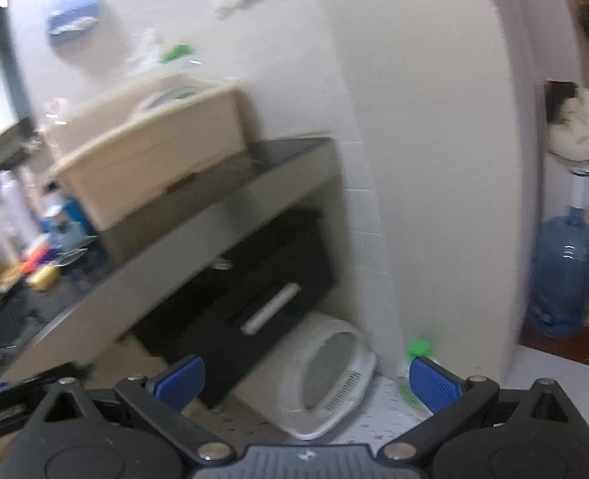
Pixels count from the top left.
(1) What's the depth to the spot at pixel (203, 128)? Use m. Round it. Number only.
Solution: 0.60
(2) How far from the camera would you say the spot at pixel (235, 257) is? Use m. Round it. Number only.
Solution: 0.64
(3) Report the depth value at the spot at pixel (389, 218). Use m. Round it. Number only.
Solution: 0.59
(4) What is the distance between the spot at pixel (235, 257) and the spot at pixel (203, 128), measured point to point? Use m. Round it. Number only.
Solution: 0.28
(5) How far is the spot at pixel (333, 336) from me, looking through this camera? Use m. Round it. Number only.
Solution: 0.76
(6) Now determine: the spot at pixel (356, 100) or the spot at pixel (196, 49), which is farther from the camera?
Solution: spot at pixel (196, 49)
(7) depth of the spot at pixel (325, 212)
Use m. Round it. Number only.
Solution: 0.71
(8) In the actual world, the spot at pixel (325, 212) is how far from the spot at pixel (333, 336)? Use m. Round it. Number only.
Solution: 0.31
